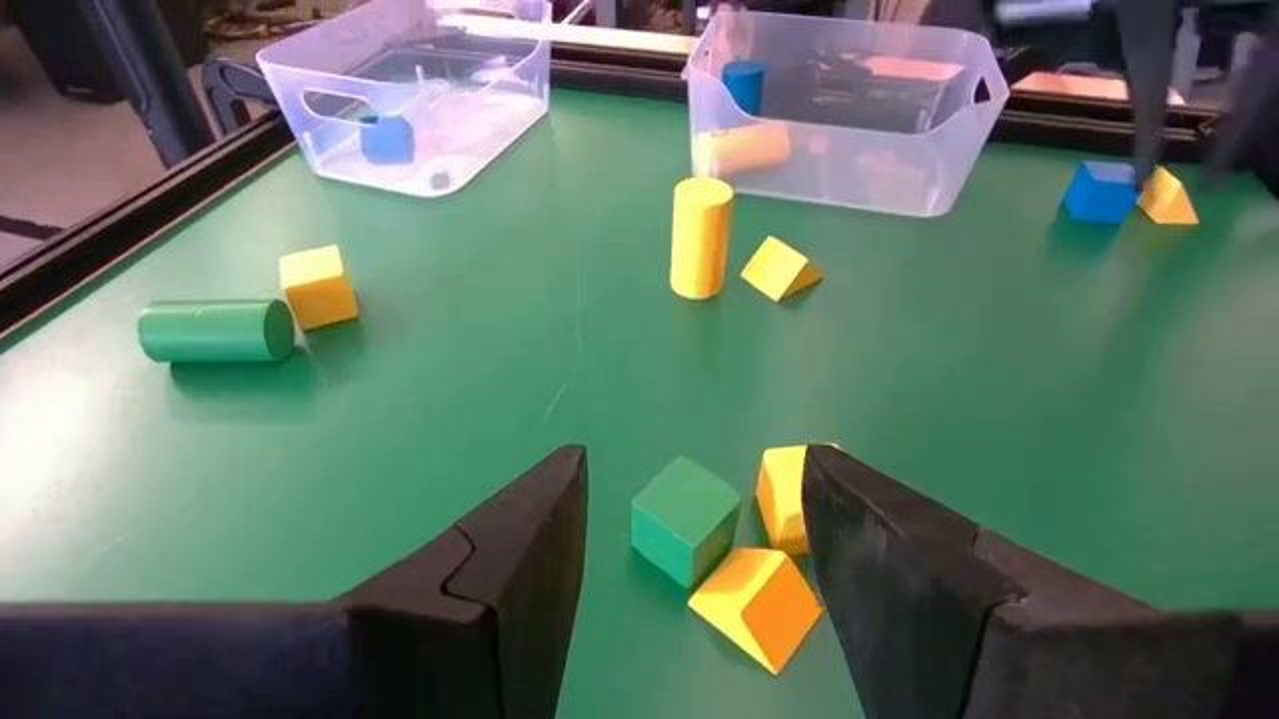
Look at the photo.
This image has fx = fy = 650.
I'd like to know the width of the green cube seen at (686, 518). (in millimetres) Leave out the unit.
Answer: 39
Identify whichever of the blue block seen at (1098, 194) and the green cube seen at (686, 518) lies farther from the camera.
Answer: blue block
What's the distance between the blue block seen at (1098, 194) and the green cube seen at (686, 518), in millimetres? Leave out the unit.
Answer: 380
